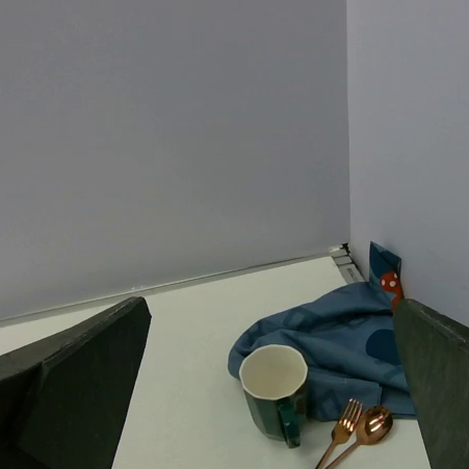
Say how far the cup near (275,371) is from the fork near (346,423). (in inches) approx. 4.8 inches
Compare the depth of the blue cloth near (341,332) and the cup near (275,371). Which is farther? the blue cloth
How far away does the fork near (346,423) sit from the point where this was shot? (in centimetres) approx. 53.6 centimetres
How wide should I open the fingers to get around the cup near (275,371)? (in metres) approx. 0.070 metres
